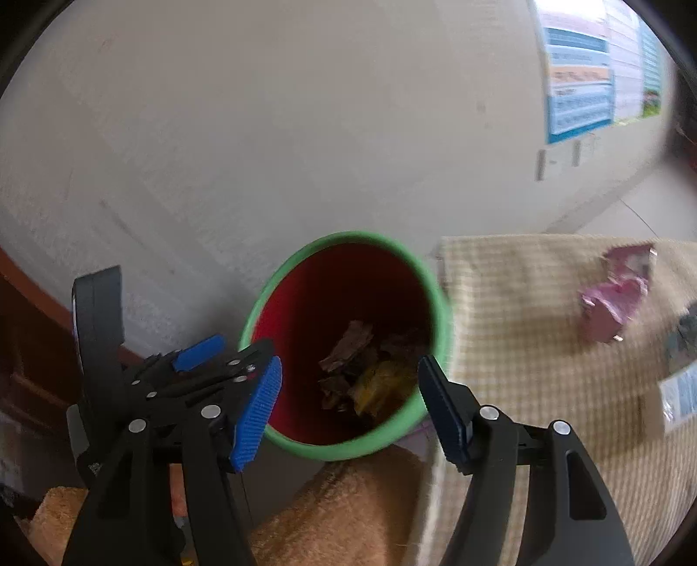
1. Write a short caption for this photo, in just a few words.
Gripper beside a bin of litter
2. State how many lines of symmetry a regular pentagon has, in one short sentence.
A regular pentagon has five lines of symmetry.
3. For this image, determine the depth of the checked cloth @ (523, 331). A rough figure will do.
21 cm.
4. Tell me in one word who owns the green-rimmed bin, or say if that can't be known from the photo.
Unknown
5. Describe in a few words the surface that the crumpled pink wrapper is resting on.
A beige woven-looking covering
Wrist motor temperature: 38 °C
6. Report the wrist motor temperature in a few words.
It's 38 °C
